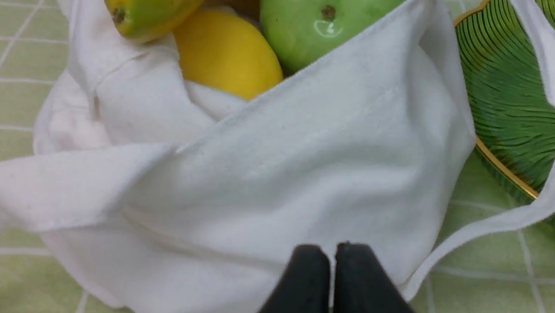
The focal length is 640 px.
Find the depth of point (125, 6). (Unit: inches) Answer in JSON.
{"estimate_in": 9}
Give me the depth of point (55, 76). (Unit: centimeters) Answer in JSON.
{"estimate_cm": 37}
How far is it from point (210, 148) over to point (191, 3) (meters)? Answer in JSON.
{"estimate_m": 0.07}
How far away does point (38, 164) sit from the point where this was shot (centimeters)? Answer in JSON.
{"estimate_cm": 20}
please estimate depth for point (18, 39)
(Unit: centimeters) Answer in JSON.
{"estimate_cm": 40}
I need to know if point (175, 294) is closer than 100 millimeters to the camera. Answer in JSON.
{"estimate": false}
